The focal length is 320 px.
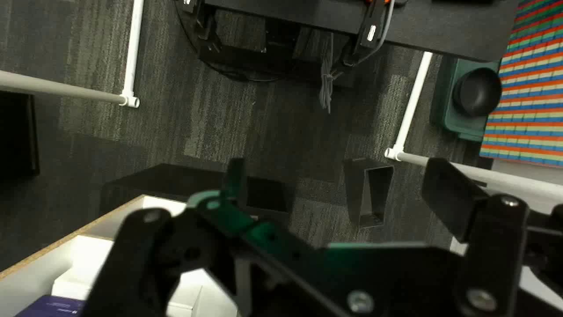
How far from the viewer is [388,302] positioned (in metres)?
0.075

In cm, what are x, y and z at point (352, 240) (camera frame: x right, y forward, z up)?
(29.4, 136.4, -34.1)

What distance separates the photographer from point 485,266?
0.250ft

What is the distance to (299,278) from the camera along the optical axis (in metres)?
0.074

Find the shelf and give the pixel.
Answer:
[40,269]

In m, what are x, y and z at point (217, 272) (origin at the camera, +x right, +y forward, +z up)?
(-0.023, 0.111, -0.039)

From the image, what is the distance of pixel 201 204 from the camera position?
0.371ft

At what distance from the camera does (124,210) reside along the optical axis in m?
0.644

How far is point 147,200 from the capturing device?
776mm

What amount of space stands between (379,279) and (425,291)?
0.037 ft

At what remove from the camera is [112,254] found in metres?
0.089

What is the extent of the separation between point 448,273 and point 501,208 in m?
0.052

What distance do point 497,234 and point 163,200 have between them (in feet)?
2.578

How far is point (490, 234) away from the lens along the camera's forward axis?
0.091 metres

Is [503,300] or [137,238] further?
[137,238]

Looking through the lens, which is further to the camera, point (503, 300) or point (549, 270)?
point (549, 270)
